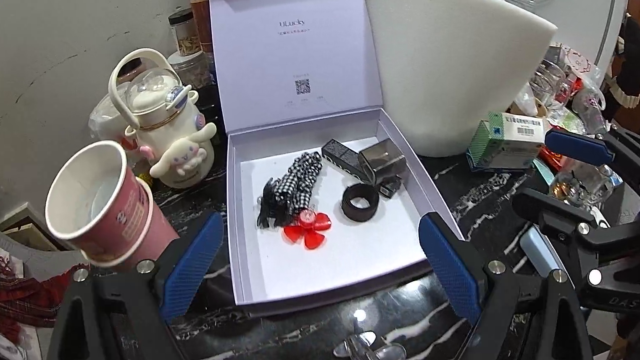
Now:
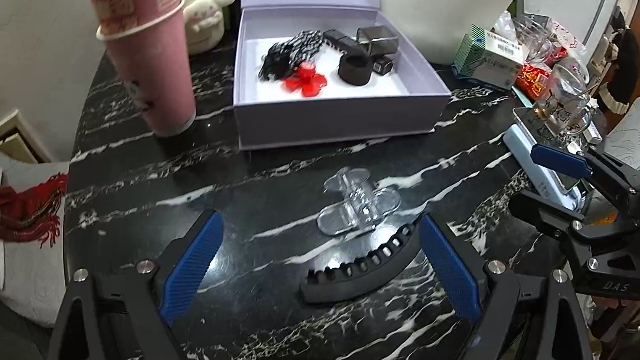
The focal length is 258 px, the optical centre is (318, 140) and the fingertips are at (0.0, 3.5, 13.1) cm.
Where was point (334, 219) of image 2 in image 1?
out of view
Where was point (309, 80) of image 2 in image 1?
[311, 230]
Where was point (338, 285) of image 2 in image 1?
out of view
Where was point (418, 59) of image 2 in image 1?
[429, 183]
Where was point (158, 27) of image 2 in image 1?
[134, 253]
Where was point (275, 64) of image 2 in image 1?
[273, 209]
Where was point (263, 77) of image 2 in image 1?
[262, 225]
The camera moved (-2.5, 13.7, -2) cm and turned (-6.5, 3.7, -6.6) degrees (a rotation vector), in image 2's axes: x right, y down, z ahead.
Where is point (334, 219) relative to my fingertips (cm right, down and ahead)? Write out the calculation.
Match in image 1: out of view, so can't triangulate
Depth by eye ≈ 21.0 cm
Right of the camera ≈ 1.3 cm
Down from the camera ≈ 6.7 cm
From the fingertips = (right, down, depth) - fingertips = (1.3, 6.7, 21.0) - (0.0, 3.5, 13.1) = (1.3, 3.2, 7.9) cm
Between the fingers? no
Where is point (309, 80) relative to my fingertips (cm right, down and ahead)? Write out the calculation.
Match in image 1: (311, 230)
Lens distortion: small
Without the rotation = (311, 230) rotated by (6.5, -3.7, 6.6) degrees = (286, 196)
Parallax in y = 196 - 80 = 116 px
Pixels from centre = 196 - 140 = 56 px
Depth = (focal length × move down - pixels from centre × move ahead) / parallax = (258 × 13.7 - 56 × (-2)) / 116 = (3534.6 - (-112)) / 116 = 3646.6 / 116 = 31.4 cm
Right of the camera = (x - centre x) × depth / focal length = (309 - 318) × 31.4 / 258 = -1.1 cm
Down from the camera = (y - centre y) × depth / focal length = (80 - 140) × 31.4 / 258 = -7.3 cm
From the fingertips = (right, down, depth) - fingertips = (-1.1, -7.3, 31.4) - (0.0, 3.5, 13.1) = (-1.1, -10.8, 18.3) cm
Between the fingers? no
